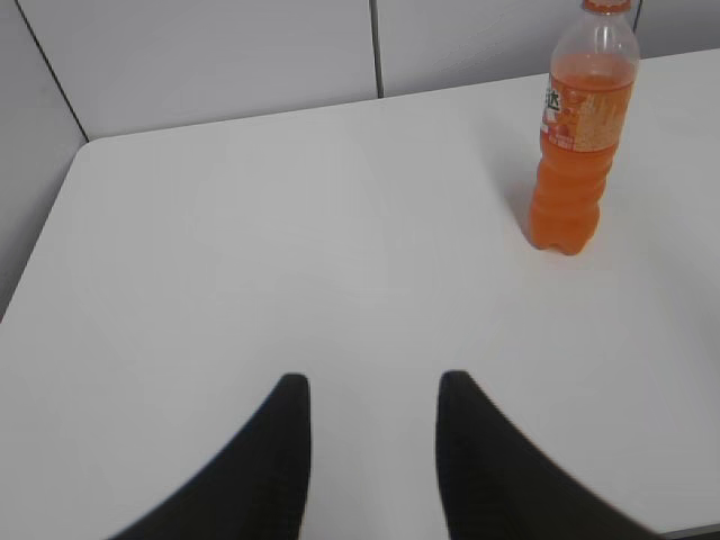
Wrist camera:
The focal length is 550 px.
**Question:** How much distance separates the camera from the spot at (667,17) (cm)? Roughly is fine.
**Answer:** Around 76 cm.

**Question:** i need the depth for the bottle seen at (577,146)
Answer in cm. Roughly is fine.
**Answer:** Around 43 cm.

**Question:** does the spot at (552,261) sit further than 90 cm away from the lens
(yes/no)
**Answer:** No.

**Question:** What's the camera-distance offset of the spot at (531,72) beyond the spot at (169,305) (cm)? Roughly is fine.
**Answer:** Around 28 cm.

